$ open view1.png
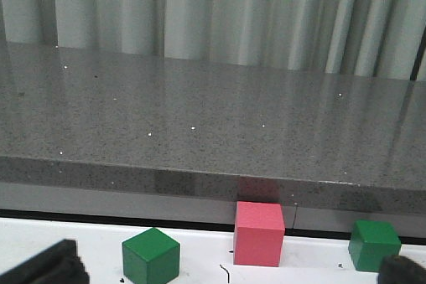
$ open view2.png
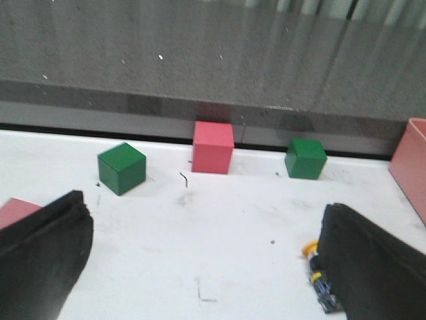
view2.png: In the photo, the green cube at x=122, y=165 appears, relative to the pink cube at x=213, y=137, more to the left.
